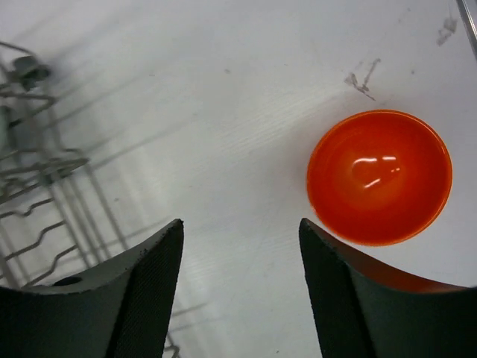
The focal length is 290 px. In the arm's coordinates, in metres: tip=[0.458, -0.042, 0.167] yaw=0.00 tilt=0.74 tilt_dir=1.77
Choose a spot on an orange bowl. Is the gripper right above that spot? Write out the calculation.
Orange bowl: at (378, 177)
Where the gripper would land: (270, 177)
Gap right in the image ≈ 0.102 m
Gap up in the image ≈ 0.004 m
Image right, in the arm's axes = (cos(yaw), sin(yaw)) = (cos(0.00), sin(0.00)) = (1.000, 0.000)
Image up, in the arm's axes = (-sin(yaw), cos(yaw)) = (0.000, 1.000)
Move = gap right × image right + gap up × image up = 0.102 × (1.000, 0.000) + 0.004 × (0.000, 1.000) = (0.102, 0.004) m
Goal = tip + move = (0.458, -0.042) + (0.102, 0.004) = (0.560, -0.038) m
Length of the move = √(0.102² + 0.004²) = 0.102 m
Lined up (within 0.02 m)? 0.102 ≥ 0.02, so no
